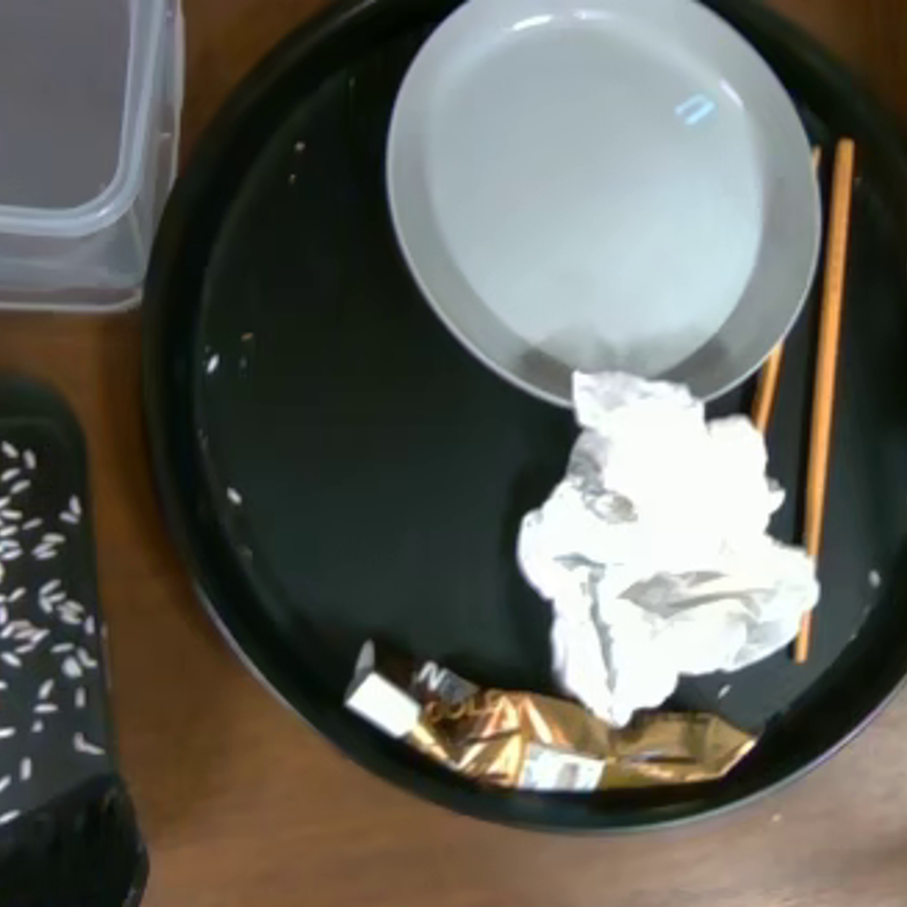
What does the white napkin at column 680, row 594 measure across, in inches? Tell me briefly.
About 4.1in.
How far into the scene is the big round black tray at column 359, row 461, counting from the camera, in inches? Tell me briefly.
Somewhere near 13.9in.
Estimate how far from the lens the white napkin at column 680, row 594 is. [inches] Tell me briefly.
Approximately 14.3in.
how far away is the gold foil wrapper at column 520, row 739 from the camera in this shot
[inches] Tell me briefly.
Depth: 13.5in.
